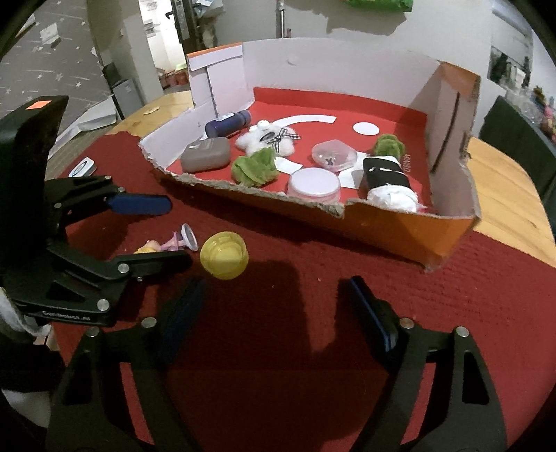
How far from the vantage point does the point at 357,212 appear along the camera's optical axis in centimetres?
9.3

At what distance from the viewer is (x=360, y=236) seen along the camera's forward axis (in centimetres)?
12.1

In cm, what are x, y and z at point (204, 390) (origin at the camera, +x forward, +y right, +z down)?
(8.9, -4.0, 9.0)

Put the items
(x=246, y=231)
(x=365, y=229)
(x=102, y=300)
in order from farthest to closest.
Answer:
(x=246, y=231) > (x=365, y=229) > (x=102, y=300)

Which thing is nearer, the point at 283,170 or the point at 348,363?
the point at 348,363

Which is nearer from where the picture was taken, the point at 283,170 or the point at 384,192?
the point at 384,192

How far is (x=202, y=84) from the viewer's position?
0.212m

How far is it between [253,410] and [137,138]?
432 mm

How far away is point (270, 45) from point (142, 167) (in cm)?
24.5

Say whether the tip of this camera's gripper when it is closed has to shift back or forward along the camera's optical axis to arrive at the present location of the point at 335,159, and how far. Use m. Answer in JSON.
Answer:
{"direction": "forward", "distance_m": 0.047}

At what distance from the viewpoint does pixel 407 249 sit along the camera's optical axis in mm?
111

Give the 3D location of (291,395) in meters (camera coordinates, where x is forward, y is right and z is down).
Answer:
(0.086, 0.007, 0.086)

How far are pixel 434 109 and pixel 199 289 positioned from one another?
0.982 feet

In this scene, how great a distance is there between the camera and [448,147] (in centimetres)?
13.3

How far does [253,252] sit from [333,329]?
2.76 inches

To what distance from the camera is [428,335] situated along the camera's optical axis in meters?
0.062

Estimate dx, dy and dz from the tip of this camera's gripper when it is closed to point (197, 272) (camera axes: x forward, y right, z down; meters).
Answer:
(0.009, -0.055, -0.006)

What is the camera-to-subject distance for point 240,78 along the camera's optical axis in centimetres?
26.1

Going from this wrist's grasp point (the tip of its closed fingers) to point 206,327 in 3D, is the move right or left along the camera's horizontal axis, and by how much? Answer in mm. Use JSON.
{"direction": "left", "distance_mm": 43}

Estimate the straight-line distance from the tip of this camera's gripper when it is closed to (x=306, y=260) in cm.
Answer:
2.4

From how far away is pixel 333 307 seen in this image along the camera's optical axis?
0.114m

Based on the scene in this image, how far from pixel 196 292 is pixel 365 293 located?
0.269ft

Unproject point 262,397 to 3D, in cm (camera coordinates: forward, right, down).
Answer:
(8.6, -0.7, 8.9)

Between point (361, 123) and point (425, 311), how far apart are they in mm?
226

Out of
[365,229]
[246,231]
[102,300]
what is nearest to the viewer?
[102,300]

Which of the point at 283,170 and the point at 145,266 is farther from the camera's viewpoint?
the point at 283,170

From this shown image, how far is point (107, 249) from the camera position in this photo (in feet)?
0.515
